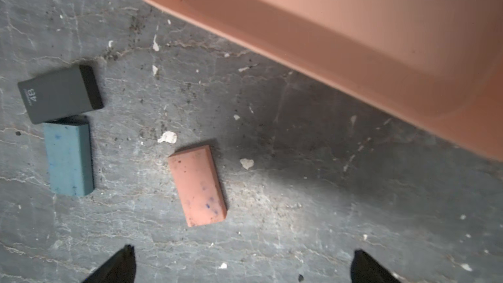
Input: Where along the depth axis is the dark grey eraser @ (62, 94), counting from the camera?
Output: 13.2 cm.
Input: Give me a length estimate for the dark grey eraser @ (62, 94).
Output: 4.7 cm.
